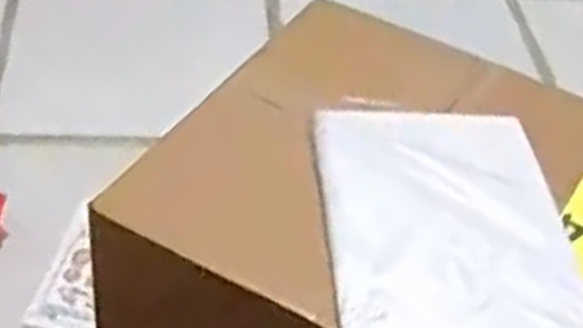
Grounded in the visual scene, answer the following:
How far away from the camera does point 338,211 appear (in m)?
0.447

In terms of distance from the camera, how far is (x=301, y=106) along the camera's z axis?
1.657 ft

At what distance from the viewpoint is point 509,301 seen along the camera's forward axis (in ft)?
1.366

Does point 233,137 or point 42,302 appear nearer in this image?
point 233,137

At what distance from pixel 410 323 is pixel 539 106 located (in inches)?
7.36

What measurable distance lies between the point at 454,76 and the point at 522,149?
6.4cm

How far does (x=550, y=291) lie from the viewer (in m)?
0.424

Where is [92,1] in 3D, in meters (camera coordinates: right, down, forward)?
(-0.231, -0.188, 1.141)

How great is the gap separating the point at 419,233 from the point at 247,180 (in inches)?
3.58

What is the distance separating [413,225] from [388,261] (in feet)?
0.085

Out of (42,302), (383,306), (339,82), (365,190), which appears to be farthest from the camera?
(42,302)

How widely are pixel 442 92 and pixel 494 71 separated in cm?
3.8

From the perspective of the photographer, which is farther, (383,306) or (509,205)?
(509,205)

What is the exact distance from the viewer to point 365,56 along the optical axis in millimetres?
534

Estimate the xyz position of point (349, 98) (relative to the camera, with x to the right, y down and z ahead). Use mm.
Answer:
(30, -33, 504)

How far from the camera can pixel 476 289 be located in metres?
0.420

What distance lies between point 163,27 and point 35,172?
0.281m

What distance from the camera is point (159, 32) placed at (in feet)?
3.711

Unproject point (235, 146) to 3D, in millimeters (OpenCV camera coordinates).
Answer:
(-27, -9, 486)

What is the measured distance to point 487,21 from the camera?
1232mm

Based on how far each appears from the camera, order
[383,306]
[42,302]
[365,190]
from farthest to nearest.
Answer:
[42,302] > [365,190] > [383,306]

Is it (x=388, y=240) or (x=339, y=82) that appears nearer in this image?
(x=388, y=240)

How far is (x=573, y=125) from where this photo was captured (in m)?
0.530
